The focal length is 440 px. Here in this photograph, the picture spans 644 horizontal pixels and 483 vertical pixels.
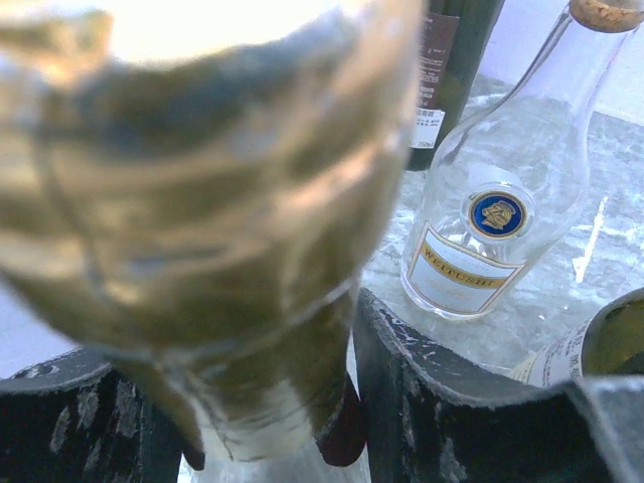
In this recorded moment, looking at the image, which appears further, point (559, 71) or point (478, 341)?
point (478, 341)

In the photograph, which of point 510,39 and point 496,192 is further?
point 510,39

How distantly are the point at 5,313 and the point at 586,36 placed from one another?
373 millimetres

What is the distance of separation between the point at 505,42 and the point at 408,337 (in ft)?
1.584

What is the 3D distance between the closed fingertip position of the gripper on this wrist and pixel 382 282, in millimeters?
232

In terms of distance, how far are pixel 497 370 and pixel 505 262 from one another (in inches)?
4.40

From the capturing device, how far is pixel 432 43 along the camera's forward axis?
0.320 m

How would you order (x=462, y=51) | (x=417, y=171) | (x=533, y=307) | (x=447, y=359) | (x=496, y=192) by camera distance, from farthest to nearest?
1. (x=417, y=171)
2. (x=533, y=307)
3. (x=462, y=51)
4. (x=496, y=192)
5. (x=447, y=359)

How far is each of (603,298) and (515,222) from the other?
0.627 feet

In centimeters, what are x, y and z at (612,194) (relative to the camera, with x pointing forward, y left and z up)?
(42.5, -27.5, 4.4)

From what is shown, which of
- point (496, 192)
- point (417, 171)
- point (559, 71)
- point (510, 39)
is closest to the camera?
point (559, 71)

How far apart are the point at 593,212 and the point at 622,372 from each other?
315 millimetres

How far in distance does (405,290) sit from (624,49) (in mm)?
329

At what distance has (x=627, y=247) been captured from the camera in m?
0.394

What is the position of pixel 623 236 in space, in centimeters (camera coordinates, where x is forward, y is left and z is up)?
(40.0, -26.8, 0.4)

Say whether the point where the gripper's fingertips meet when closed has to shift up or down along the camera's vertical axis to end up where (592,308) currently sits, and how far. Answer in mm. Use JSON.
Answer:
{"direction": "down", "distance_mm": 36}

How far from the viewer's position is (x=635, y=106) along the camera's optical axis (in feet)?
1.536

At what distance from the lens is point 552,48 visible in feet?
0.631

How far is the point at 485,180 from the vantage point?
234mm

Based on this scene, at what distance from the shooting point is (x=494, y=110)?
234mm

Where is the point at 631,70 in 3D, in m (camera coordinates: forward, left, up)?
(0.448, -0.308, 0.170)

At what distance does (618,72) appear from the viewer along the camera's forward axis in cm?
45.4

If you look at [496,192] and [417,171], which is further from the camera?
[417,171]

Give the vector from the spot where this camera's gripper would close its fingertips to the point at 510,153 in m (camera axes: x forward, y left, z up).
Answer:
(0.077, -0.110, 0.063)

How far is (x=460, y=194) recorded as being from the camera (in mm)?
248

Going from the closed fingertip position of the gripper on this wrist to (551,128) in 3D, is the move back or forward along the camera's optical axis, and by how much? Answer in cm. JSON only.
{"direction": "forward", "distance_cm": 6.6}

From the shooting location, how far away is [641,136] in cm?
46.8
